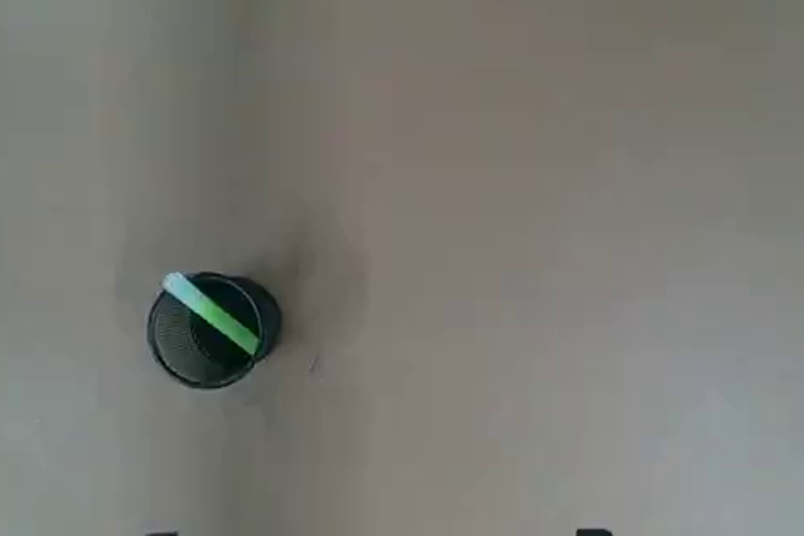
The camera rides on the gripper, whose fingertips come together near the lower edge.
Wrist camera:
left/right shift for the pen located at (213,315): 15.8 centimeters left
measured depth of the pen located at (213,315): 52.7 centimeters
